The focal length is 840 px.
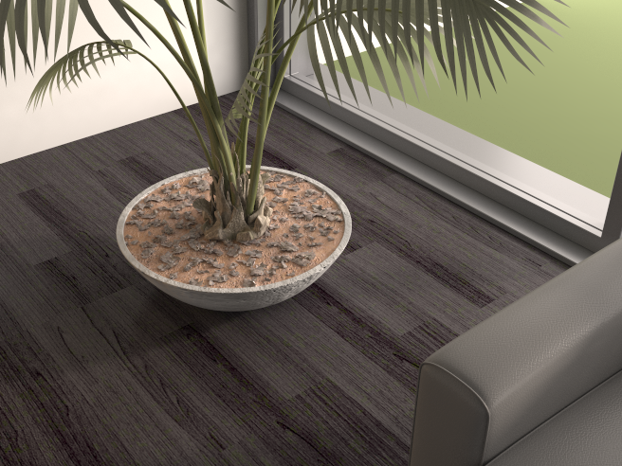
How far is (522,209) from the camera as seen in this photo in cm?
259

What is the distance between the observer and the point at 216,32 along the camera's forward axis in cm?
320

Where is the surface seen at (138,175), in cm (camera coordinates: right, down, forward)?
(-58, -19, 281)

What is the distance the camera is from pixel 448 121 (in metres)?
3.18

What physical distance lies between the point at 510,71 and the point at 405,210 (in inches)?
49.7

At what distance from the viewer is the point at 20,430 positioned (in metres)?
1.86

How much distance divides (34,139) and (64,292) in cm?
85

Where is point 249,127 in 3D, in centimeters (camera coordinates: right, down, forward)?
(-23, -39, 312)

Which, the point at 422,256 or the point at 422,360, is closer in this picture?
the point at 422,360

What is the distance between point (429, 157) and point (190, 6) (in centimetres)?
124

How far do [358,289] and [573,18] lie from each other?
2.51 meters

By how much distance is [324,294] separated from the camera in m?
2.28

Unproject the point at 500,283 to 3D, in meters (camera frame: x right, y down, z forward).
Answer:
(0.52, 0.14, 2.33)

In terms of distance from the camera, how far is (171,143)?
301 centimetres

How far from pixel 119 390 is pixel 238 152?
661 millimetres

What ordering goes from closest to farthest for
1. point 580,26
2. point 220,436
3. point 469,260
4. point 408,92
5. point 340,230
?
point 220,436 → point 340,230 → point 469,260 → point 408,92 → point 580,26

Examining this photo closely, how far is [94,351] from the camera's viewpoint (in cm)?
208

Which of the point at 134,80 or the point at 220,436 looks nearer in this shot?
the point at 220,436

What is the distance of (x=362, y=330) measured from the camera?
85.1 inches

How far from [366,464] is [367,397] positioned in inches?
7.9

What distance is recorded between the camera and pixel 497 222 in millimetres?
2571

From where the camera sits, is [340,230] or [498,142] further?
[498,142]

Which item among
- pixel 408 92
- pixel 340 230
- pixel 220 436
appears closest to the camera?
pixel 220 436
